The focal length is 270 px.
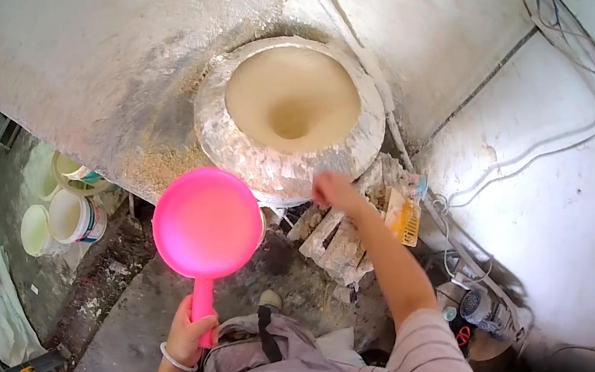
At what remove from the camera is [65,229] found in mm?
881

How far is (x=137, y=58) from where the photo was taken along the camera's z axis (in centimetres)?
45.7

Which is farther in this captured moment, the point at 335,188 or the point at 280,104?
the point at 280,104

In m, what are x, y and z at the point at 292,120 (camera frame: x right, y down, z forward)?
(-0.016, -0.205, 0.822)

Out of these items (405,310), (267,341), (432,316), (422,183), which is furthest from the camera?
(422,183)

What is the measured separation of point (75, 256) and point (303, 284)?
1313 mm

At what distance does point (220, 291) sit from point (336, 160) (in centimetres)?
97.7

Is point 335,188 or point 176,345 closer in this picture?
point 176,345

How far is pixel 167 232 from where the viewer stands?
394 millimetres

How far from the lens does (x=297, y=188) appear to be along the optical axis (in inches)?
24.50

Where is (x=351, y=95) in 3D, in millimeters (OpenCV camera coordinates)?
(158, -271, 747)

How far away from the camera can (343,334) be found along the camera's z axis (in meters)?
1.204

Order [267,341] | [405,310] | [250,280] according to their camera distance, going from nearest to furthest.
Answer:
[405,310], [267,341], [250,280]

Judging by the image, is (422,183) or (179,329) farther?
(422,183)

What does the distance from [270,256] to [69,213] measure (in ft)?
3.408

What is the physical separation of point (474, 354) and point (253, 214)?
4.233 ft

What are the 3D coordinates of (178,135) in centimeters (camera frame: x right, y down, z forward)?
(-39.7, -17.9, 82.2)

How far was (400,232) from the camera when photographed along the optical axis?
698 millimetres

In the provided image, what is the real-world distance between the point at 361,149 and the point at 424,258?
0.957 metres

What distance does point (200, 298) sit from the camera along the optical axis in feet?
1.222

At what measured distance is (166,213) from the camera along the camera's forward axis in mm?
397

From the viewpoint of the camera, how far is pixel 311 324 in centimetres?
125.9

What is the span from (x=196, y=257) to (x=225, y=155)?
28.4cm
